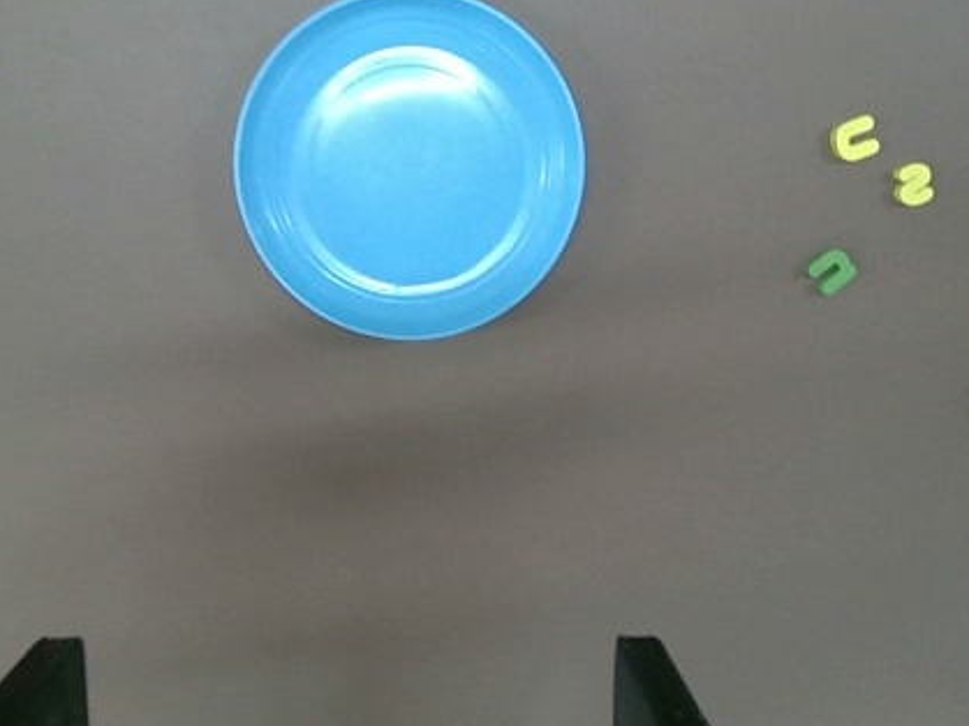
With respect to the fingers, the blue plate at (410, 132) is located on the right.
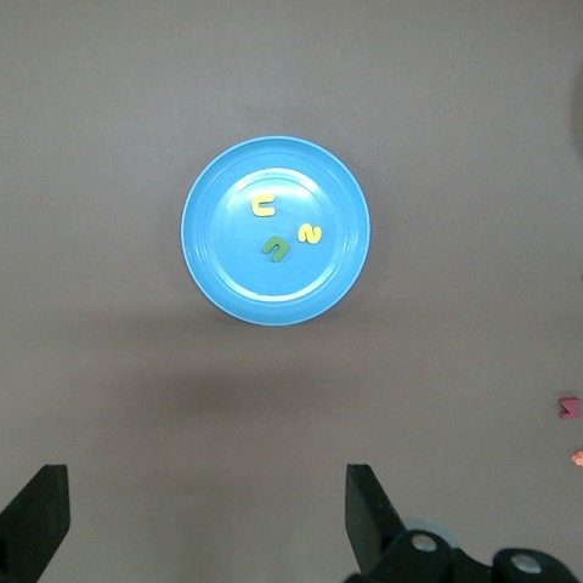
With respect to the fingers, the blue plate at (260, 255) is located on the right.
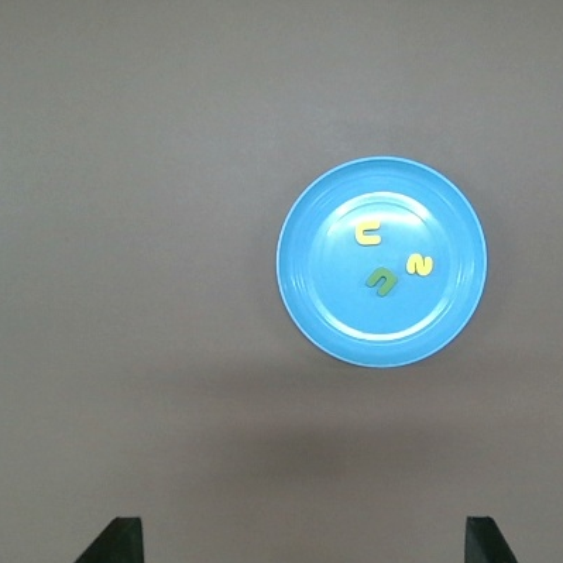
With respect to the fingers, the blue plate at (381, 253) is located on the right.
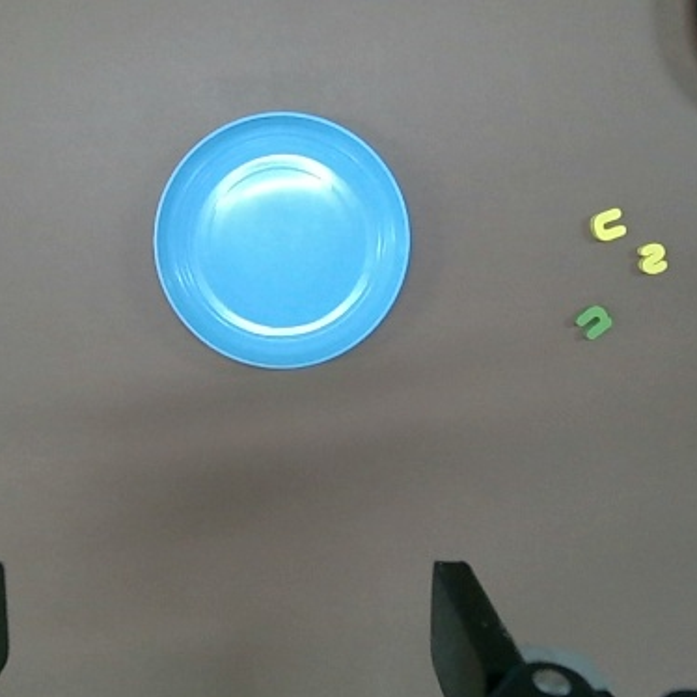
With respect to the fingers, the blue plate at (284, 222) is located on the right.
